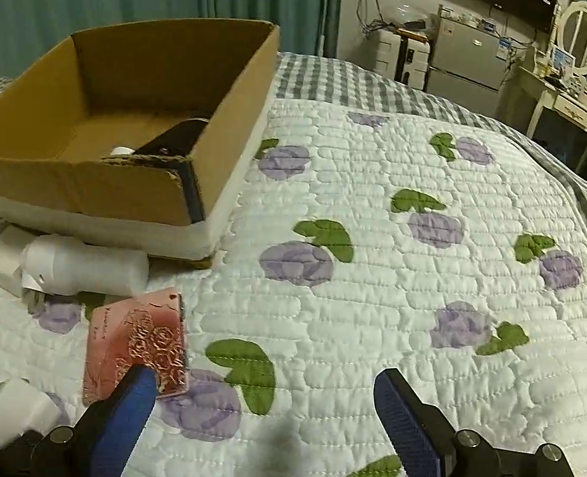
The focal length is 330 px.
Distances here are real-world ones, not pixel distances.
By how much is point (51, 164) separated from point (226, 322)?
140 millimetres

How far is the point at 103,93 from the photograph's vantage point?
0.30 m

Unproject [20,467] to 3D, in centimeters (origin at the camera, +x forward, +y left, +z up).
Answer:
(4.5, 7.0, -5.7)

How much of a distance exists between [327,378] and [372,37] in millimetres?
1831

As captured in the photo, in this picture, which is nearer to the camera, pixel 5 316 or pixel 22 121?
pixel 5 316

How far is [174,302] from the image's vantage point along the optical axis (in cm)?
18.9

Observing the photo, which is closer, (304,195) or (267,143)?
(304,195)

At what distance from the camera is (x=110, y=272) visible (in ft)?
0.61

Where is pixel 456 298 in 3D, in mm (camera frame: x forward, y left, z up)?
(204, -114, -38)

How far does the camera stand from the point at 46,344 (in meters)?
0.17

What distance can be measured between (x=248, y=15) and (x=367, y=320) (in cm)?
229.8

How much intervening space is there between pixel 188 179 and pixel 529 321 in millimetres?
232

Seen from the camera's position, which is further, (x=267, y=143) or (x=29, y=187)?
(x=267, y=143)

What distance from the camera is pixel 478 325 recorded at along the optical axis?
0.19 meters

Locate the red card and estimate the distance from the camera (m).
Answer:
(137,344), 0.168 m

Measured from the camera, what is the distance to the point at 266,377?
16.6 cm

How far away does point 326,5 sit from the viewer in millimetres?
1695

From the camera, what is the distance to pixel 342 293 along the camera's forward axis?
0.20 metres
